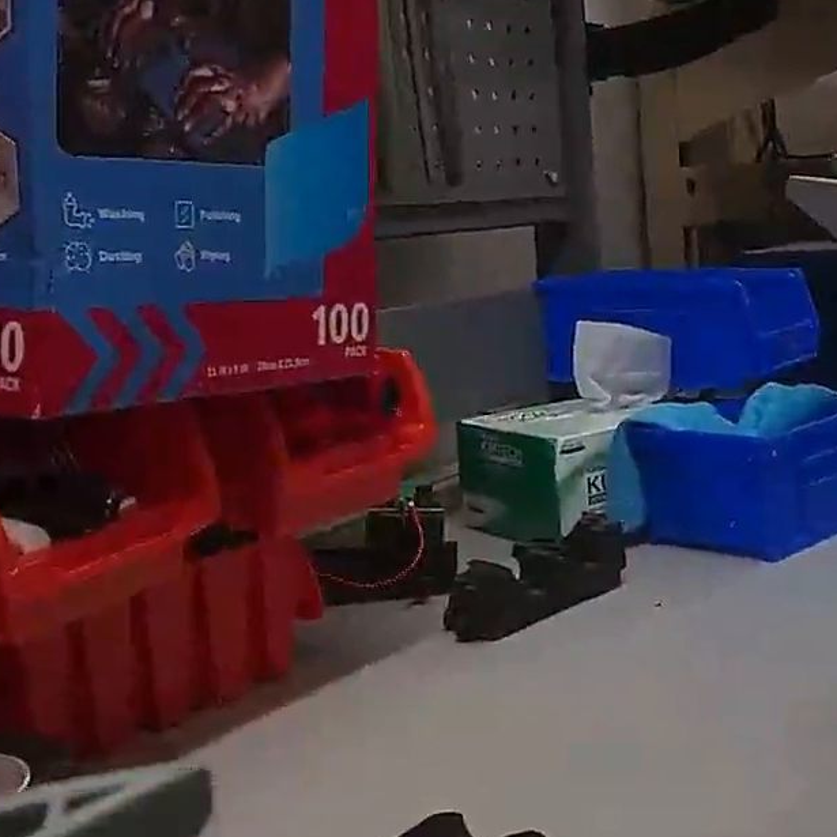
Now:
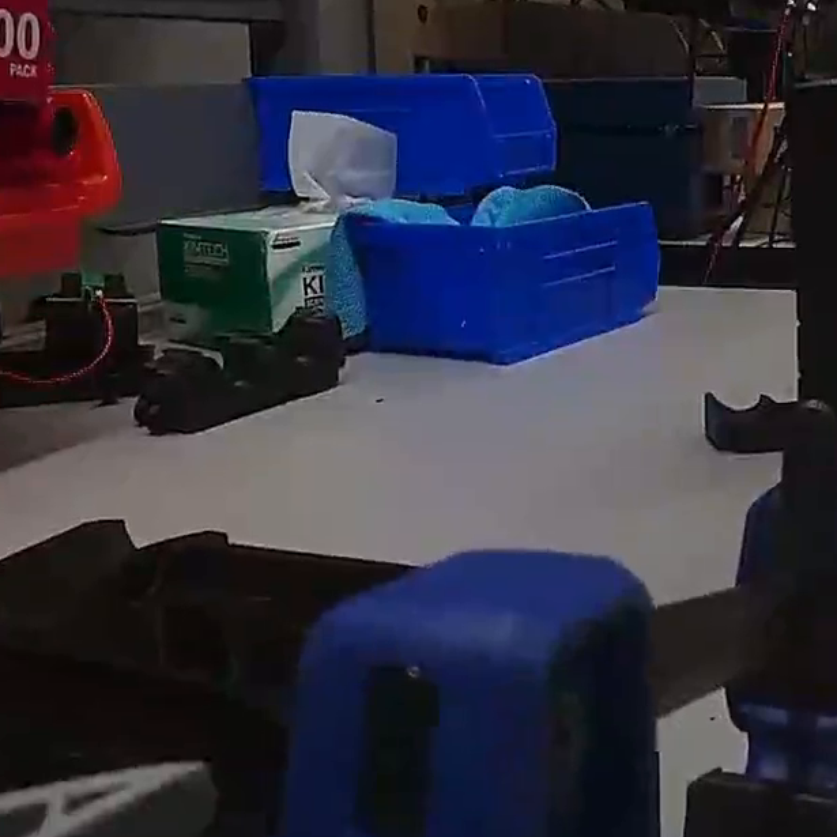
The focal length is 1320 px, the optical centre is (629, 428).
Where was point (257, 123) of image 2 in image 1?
[545, 323]
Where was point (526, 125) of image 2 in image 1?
[789, 319]
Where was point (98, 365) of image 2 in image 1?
[412, 569]
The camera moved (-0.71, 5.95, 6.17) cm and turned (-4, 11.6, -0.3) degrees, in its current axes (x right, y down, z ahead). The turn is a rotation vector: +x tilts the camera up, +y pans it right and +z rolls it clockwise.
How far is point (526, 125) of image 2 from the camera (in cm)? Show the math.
Same point in image 1: (789, 319)
Lens distortion: small
With the camera's turn undone = (789, 319) rotated by (4, -11.6, 0.3) degrees = (522, 226)
Disparity in y = 226 - 125 = 101 px
Pixels from centre = 226 - 428 = -202 px
Depth = (focal length × move down - pixels from centre × move ahead) / disparity = (1320 × 5.95 - (-202) × 6.17) / 101 = (7854 - (-1246.34)) / 101 = 9100.34 / 101 = 90.1 cm
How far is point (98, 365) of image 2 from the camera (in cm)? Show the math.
Same point in image 1: (412, 569)
Lens distortion: too large to triangulate
Depth ≈ 64.6 cm
